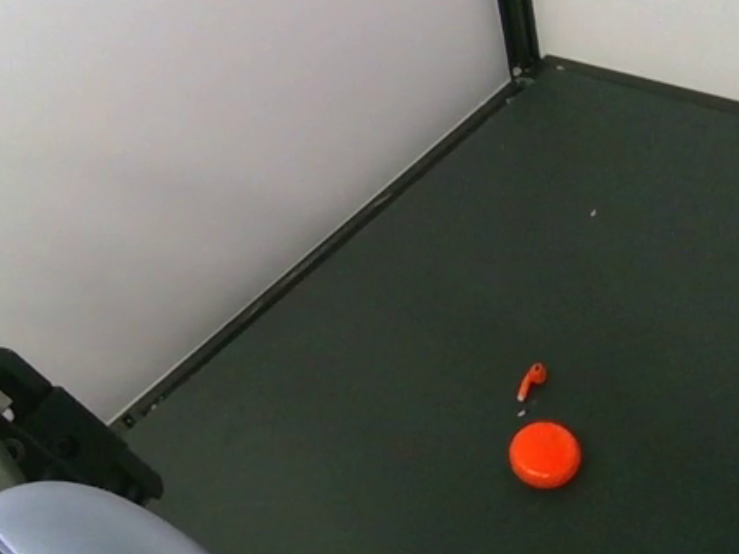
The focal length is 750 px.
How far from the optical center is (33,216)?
2.066 feet

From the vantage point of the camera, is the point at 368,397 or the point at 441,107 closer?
the point at 368,397

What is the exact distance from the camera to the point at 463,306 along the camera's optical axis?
691 mm

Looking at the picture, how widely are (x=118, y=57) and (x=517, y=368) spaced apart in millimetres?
427

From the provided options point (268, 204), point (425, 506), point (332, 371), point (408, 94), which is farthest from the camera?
point (408, 94)

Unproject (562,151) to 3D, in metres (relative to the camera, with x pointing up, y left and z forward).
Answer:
(0.132, -0.199, 0.798)

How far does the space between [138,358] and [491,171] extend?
16.57 inches

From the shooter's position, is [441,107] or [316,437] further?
[441,107]

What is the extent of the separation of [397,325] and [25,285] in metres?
0.340

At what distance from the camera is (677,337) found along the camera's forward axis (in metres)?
0.607

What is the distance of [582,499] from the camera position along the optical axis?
538mm

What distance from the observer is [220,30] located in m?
0.679

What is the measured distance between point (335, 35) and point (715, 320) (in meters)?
0.450

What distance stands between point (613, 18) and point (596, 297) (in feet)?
1.184

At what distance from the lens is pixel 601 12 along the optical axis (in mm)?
843

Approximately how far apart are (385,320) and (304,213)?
19.8 cm

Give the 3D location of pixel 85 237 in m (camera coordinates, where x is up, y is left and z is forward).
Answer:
(0.036, 0.262, 0.671)

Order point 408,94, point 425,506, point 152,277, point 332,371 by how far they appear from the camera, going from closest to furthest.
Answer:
point 425,506
point 332,371
point 152,277
point 408,94

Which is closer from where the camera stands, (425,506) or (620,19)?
(425,506)

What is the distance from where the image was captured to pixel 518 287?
2.255 feet

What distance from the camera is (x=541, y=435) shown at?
55.8 cm

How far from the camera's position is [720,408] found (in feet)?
1.826

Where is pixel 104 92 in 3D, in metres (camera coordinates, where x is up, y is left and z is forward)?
(0.160, 0.229, 0.628)
